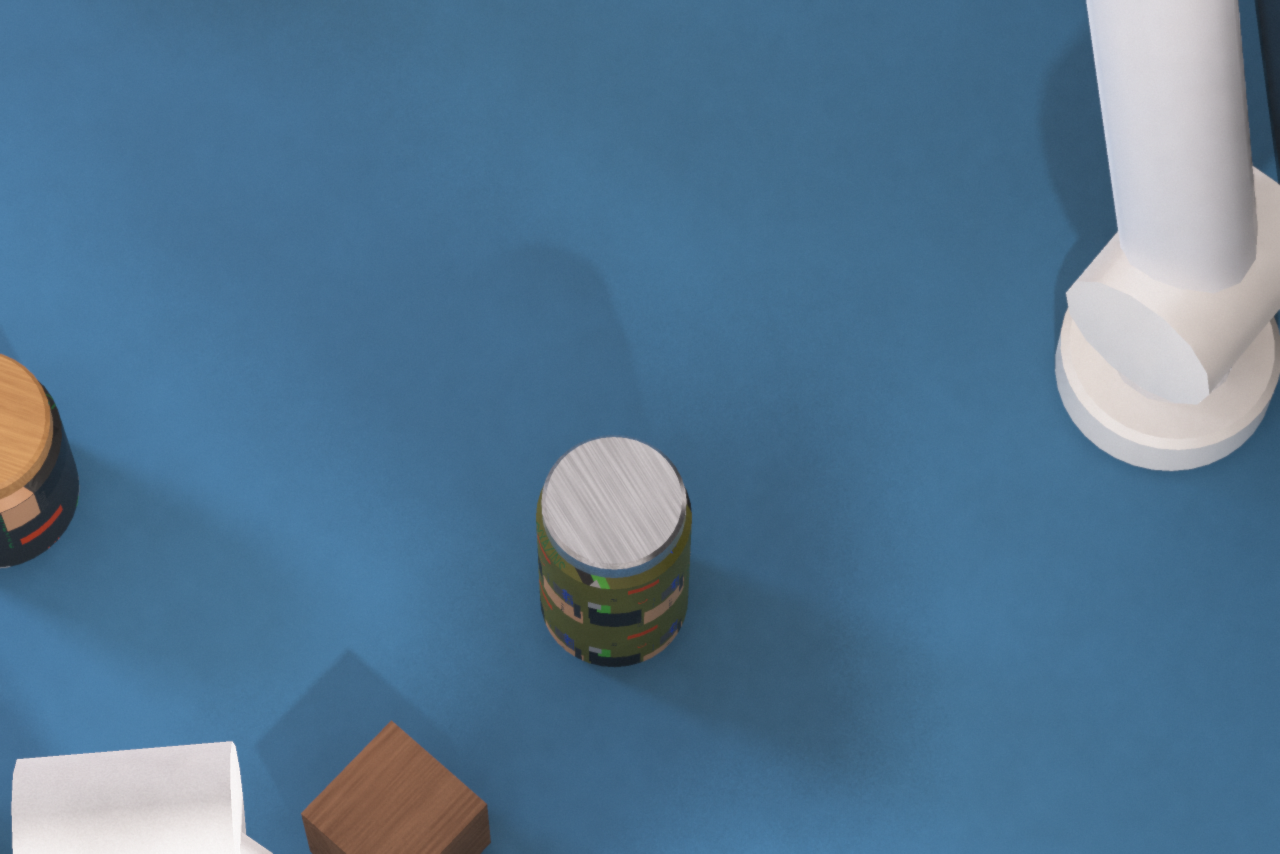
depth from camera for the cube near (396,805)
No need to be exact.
About 1.9 m.
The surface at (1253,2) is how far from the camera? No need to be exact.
Maybe 2.1 m.
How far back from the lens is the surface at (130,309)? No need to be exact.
It's roughly 2.0 m from the lens.
